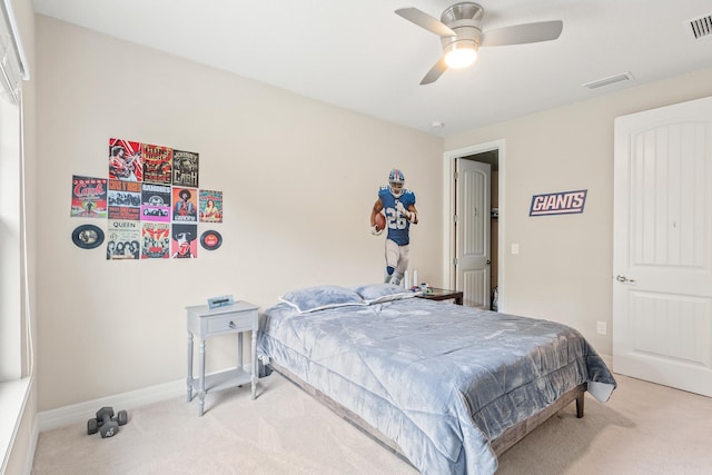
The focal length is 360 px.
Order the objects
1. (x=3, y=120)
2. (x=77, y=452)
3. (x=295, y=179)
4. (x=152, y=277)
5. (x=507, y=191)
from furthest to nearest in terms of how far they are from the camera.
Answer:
(x=507, y=191) → (x=295, y=179) → (x=152, y=277) → (x=77, y=452) → (x=3, y=120)

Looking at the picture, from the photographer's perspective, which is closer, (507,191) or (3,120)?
(3,120)

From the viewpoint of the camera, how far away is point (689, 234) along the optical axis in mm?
2867

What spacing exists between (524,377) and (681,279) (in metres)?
2.07

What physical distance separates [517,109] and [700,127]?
1477 millimetres

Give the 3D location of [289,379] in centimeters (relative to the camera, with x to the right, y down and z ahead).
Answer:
(-52, 112, 283)

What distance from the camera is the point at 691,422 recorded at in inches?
93.7

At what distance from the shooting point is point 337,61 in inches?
109

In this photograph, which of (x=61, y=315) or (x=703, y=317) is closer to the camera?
(x=61, y=315)

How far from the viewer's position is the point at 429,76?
97.7 inches

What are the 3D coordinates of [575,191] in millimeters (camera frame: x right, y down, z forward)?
(2231, -463, 3639)

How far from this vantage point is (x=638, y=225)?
3.12m

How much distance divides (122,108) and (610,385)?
374cm

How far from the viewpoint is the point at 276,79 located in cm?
309

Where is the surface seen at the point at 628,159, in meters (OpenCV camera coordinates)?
(2.41, -0.69, 3.17)

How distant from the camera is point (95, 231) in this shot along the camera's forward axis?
239 cm

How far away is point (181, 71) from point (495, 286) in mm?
4942

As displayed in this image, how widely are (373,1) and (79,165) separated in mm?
2129

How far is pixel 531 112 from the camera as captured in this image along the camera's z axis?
391cm

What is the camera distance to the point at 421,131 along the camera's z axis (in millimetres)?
4531

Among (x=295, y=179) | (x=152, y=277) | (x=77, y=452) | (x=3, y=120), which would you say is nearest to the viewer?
(x=3, y=120)

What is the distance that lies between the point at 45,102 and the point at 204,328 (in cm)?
174

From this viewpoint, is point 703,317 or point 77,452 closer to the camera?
point 77,452
